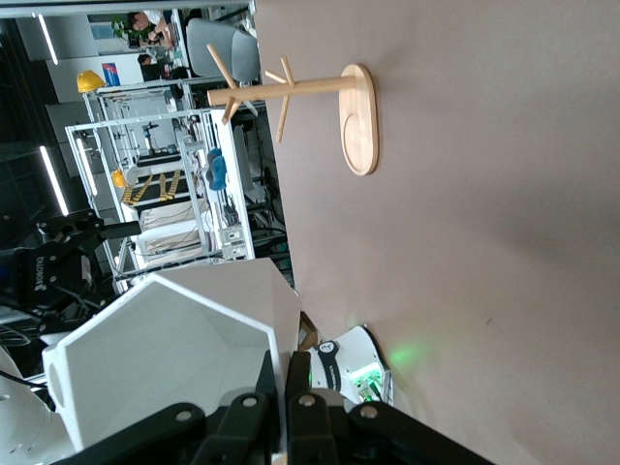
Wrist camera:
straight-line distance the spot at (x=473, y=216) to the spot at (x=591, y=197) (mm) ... 174
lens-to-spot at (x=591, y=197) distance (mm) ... 375
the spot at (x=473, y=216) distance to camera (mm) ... 541
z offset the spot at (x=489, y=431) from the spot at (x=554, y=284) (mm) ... 180
